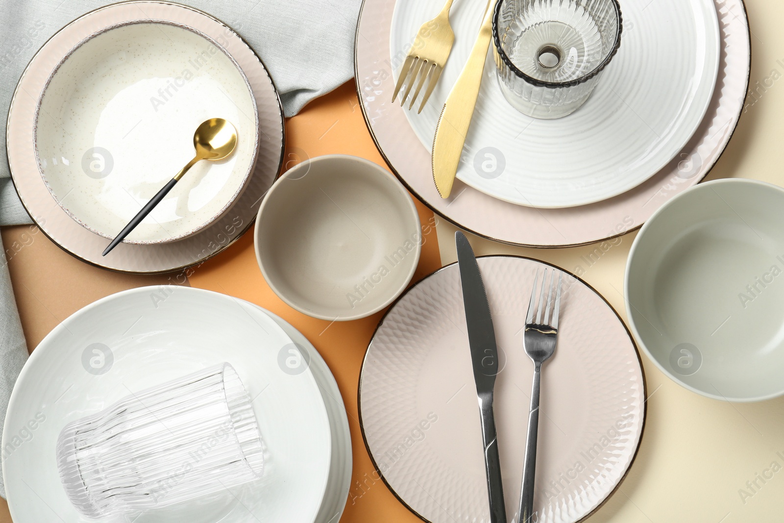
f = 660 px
Q: Planning a pinch grasp on the speckled ceramic bowl located at (143, 129): how wide is it?
A: about 15.8 cm
Q: Planning a pinch grasp on the black spoon handle located at (141, 215): how wide is it?
A: about 0.5 cm
Q: Planning a pinch grasp on the beige ceramic bowl located at (337, 237): how wide is it?
A: about 11.5 cm
Q: What is the real-world size of the black spoon handle located at (141, 215) at its longest?
A: about 7.1 cm
